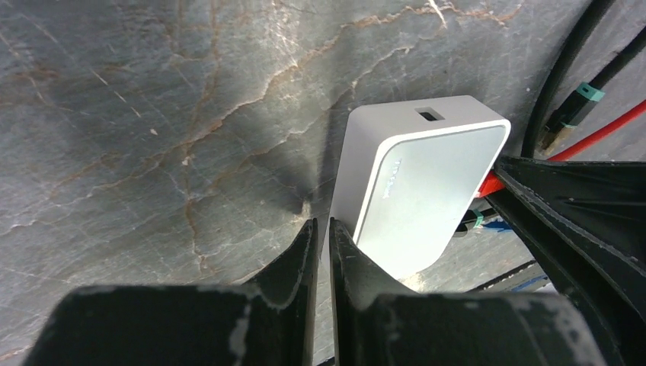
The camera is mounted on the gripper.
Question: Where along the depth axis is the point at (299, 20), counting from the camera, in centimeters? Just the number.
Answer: 9.5

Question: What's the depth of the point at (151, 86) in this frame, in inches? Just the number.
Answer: 3.5

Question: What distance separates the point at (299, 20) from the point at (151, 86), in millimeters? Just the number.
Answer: 45

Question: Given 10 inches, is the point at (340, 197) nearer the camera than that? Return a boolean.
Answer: true

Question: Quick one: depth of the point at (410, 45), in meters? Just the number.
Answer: 0.117

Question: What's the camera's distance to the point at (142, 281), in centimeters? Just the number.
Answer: 13.5

